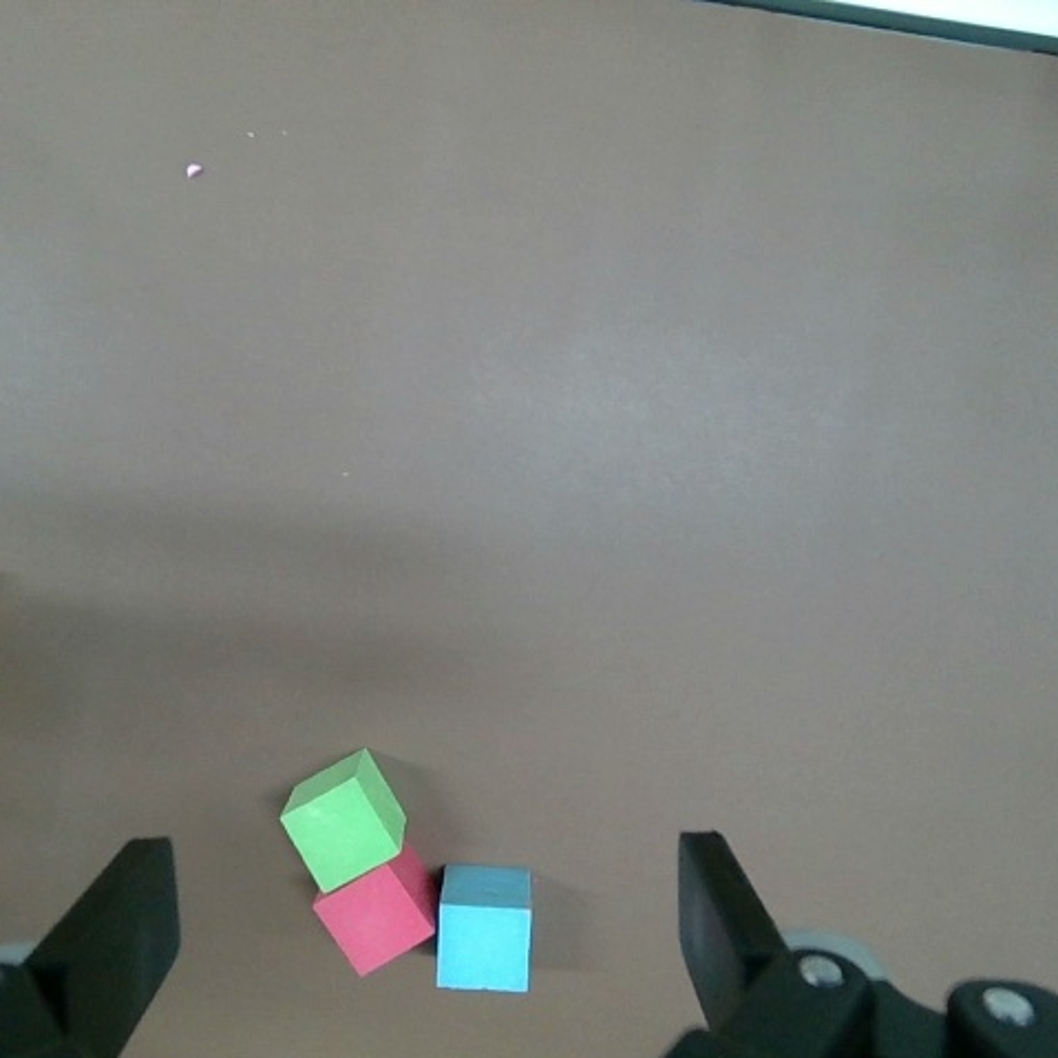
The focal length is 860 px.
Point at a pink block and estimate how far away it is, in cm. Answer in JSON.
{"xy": [381, 915], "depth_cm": 56.5}
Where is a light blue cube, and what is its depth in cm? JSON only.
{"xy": [484, 922], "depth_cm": 56.9}
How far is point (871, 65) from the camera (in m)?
0.574
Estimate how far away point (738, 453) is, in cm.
59.5
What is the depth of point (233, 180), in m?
0.584
